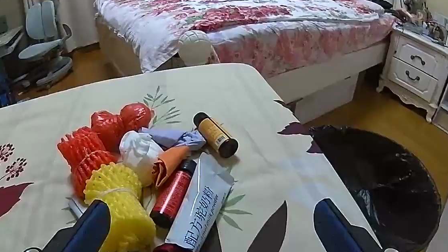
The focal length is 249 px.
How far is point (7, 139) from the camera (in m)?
0.307
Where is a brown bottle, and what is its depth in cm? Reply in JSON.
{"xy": [216, 135], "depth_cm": 26.5}
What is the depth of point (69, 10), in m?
2.168
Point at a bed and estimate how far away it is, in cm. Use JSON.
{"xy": [232, 22], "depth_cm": 75.0}
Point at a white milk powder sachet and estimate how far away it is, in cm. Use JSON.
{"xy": [202, 207], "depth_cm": 19.0}
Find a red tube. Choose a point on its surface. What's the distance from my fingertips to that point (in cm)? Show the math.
Where the fingertips would meet: pixel (212, 198), depth ~ 13.1 cm
Red tube: pixel (172, 196), depth ~ 20.4 cm
Forward = object depth - fingertip depth = 20.4 - 13.1 = 7.3 cm
Right of the fingertips ~ -3.4 cm
Down from the fingertips ~ 1.8 cm
Total distance = sqrt(forward**2 + right**2 + down**2) = sqrt(7.3**2 + (-3.4)**2 + 1.8**2) = 8.3 cm
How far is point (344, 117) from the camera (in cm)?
138.8
